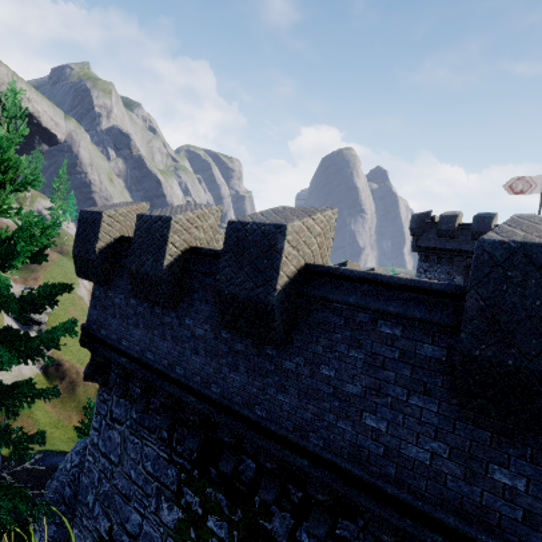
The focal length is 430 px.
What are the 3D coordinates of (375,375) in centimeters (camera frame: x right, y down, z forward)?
(135, 135, 561)

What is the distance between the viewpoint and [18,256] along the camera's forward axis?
9804 millimetres

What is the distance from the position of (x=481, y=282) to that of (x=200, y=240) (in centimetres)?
579

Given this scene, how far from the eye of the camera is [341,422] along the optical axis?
5.88m

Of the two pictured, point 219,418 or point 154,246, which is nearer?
point 219,418

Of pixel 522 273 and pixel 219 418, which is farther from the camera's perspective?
pixel 219 418

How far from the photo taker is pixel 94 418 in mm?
11410

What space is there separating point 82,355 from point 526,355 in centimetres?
6066

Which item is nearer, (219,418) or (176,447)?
(219,418)

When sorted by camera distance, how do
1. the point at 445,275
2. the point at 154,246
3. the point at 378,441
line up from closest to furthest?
the point at 378,441
the point at 154,246
the point at 445,275

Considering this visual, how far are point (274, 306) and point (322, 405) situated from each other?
1.53 meters

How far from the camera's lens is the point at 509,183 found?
3400 cm

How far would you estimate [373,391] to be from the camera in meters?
5.62

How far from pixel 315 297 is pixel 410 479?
2.55 metres

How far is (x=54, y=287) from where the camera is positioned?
11.3 metres

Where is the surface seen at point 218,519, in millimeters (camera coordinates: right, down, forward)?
(-958, 4479, 7899)

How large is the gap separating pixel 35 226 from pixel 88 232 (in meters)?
1.38

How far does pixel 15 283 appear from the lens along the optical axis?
60009mm

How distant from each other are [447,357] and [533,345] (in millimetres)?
1117

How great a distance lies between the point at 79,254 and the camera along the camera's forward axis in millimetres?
10867

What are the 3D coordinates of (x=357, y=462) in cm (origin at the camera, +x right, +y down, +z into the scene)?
(111, 247, 566)

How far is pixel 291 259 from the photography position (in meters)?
6.41

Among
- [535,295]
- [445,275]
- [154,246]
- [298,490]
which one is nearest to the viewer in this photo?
[535,295]
